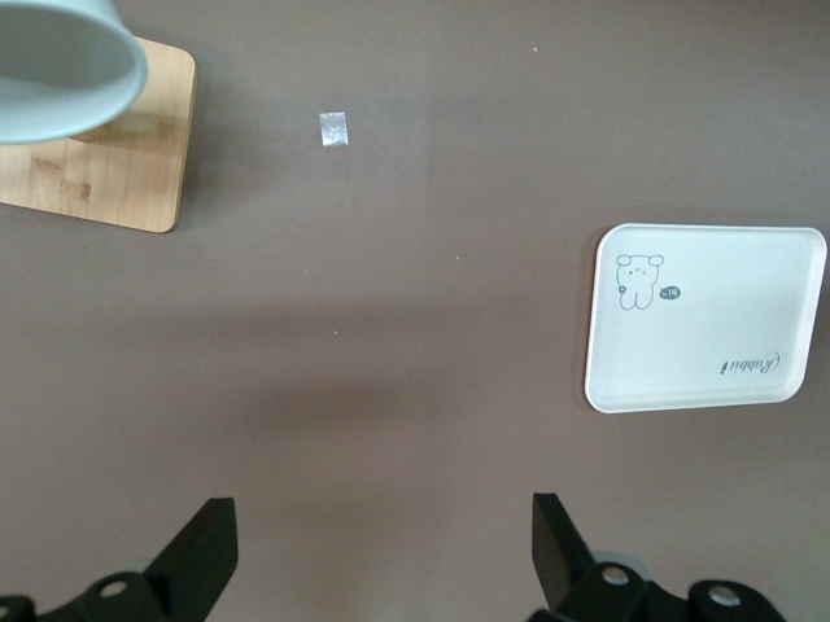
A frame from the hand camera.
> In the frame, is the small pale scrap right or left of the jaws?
left
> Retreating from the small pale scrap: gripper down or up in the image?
down
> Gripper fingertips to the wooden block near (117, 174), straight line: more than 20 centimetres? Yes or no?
Yes.
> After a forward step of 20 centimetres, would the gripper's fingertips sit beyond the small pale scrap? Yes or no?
No.
